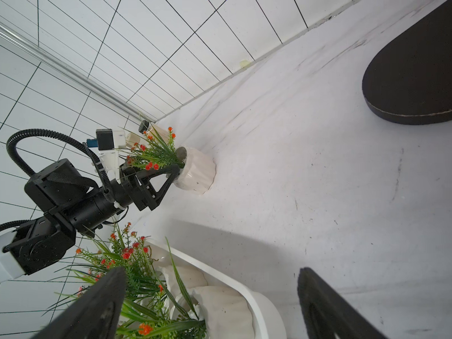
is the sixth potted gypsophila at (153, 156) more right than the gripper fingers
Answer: No
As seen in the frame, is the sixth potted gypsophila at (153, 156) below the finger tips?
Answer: No.
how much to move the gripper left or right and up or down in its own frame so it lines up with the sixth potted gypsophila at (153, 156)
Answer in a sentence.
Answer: Shift 12.0 centimetres to the left and 6.2 centimetres down.
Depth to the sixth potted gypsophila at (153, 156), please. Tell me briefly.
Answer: 38.5 centimetres from the camera.
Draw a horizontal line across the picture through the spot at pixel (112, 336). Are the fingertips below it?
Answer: No.
